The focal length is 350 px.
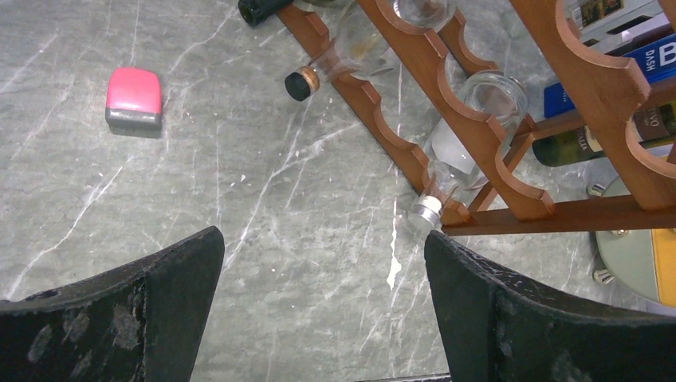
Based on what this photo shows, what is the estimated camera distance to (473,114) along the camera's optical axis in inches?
12.74

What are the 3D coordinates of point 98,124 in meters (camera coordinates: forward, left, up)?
(0.311, 0.218, 0.063)

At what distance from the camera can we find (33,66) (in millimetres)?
296

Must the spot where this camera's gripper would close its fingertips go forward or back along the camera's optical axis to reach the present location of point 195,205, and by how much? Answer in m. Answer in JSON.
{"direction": "forward", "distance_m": 0.189}

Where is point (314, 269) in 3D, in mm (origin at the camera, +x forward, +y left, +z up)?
(382, 25, -85)

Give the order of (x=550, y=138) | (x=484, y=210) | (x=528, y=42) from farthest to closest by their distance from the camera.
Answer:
(x=528, y=42), (x=550, y=138), (x=484, y=210)

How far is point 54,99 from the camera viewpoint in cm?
29.9

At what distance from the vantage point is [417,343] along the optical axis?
42.6 cm

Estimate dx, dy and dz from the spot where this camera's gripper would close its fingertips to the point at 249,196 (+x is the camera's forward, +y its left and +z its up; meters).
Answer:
(0.213, 0.086, 0.014)

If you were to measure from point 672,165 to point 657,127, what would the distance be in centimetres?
25.4

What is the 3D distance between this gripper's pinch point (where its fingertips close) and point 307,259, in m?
0.239

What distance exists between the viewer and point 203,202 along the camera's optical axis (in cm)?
34.1

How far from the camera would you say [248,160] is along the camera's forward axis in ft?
1.202

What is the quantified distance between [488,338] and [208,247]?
0.326 feet

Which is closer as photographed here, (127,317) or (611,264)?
(127,317)

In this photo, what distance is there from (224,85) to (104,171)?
143 millimetres

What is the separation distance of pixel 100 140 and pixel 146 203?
6.9cm

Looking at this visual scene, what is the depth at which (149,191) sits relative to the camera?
32.2 centimetres

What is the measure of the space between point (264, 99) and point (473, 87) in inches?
11.03

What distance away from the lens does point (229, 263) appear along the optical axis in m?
0.344

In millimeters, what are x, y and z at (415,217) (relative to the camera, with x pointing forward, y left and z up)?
(392, -89, -28)

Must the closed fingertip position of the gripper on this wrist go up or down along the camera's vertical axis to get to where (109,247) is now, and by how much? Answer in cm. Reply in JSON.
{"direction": "down", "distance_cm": 3.0}

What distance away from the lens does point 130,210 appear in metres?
0.313

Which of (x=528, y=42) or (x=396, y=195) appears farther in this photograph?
(x=528, y=42)

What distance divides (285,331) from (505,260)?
0.346 m

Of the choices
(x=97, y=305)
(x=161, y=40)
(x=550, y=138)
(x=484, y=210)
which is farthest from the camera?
(x=550, y=138)

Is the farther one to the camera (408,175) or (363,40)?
(408,175)
